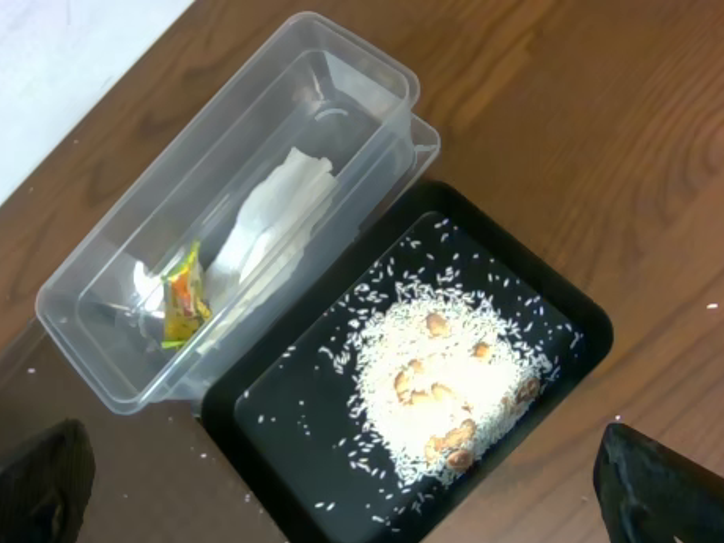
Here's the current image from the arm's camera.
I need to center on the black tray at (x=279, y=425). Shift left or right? left
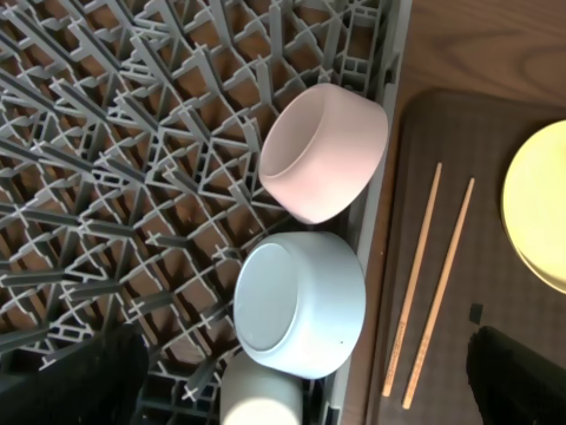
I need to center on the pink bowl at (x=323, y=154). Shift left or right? right
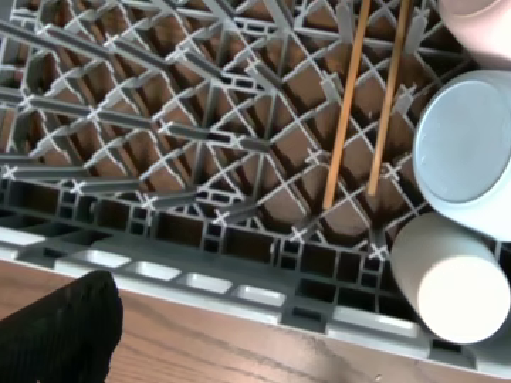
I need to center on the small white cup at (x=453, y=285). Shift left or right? right
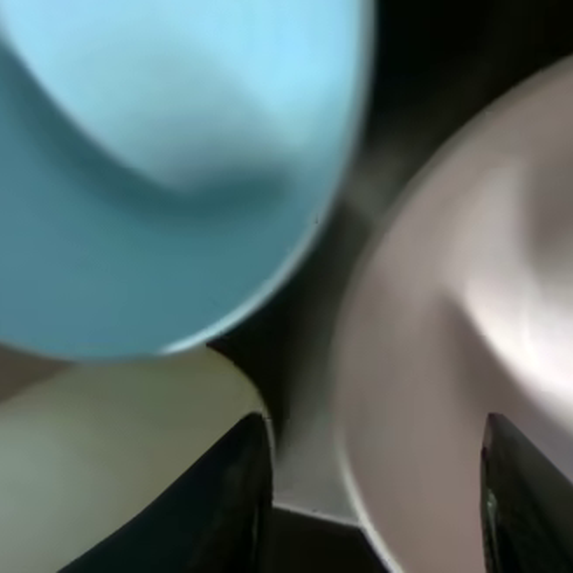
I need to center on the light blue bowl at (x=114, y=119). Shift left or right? left
